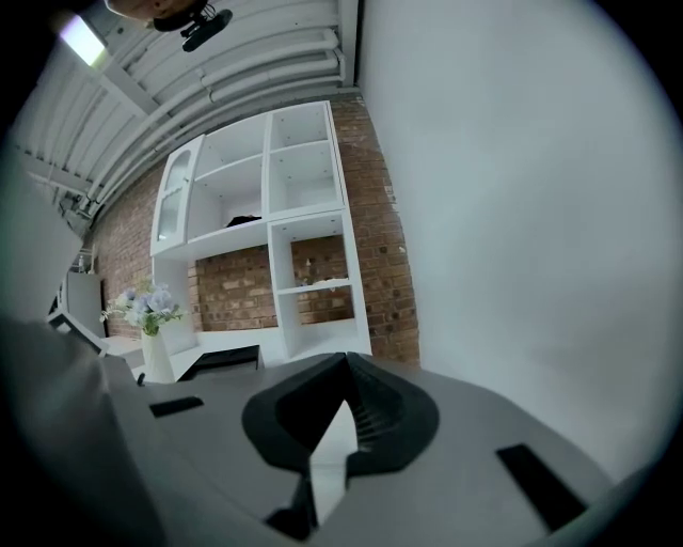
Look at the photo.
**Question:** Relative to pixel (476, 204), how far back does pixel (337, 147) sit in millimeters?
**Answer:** 209 millimeters.

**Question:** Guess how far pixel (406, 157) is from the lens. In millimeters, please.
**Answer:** 616 millimeters.

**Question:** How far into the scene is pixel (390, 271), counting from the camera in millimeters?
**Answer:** 808 millimeters.

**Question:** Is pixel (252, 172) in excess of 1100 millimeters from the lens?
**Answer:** No.

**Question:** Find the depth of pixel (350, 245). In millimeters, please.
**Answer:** 522 millimeters.

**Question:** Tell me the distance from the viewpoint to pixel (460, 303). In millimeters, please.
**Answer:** 459 millimeters.

